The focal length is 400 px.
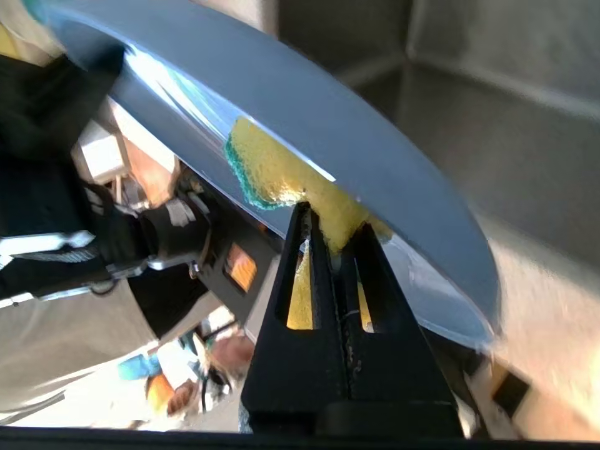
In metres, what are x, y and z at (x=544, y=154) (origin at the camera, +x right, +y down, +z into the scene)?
(0.192, -0.055, 0.321)

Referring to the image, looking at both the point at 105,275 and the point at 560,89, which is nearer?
the point at 560,89

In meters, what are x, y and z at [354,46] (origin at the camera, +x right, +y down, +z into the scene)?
(0.056, -0.183, 0.415)

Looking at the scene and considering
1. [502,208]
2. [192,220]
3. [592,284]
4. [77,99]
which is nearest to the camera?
[77,99]

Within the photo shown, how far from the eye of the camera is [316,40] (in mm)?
378

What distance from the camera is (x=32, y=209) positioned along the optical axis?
194mm

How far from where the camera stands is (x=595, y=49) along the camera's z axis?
0.340 meters

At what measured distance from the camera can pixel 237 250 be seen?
0.563m

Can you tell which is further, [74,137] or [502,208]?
[502,208]

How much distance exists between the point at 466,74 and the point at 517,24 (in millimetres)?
63

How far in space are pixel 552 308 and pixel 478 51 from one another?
27.2 cm

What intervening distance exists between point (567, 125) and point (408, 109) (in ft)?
0.440

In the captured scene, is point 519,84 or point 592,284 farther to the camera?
point 519,84

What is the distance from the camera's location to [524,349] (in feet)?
0.948

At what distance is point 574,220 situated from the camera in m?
0.265

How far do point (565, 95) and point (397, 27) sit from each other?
185 millimetres

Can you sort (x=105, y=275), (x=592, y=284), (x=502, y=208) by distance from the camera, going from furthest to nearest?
(x=105, y=275) → (x=502, y=208) → (x=592, y=284)

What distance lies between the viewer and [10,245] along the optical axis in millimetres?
188

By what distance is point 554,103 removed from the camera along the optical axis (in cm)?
37.9

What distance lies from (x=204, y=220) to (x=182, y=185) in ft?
0.215

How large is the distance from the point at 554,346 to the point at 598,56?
246mm

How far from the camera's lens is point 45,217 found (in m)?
0.197

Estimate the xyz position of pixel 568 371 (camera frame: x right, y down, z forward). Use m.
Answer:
(0.180, 0.098, 0.272)
